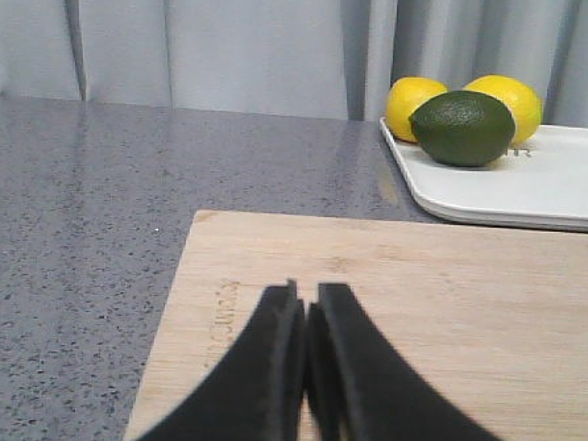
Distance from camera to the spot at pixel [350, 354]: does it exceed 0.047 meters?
Yes
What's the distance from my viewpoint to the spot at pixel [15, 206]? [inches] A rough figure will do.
16
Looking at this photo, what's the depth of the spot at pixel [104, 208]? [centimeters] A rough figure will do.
42
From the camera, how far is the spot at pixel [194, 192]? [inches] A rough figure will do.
18
